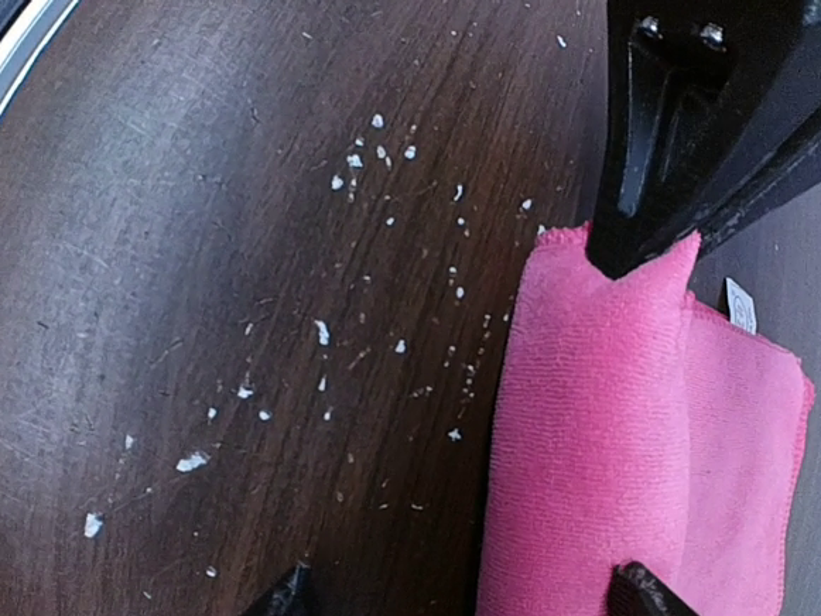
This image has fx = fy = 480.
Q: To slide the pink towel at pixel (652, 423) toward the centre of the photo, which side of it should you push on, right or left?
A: right
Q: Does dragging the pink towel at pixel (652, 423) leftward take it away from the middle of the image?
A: no
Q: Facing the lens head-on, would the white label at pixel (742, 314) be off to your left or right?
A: left
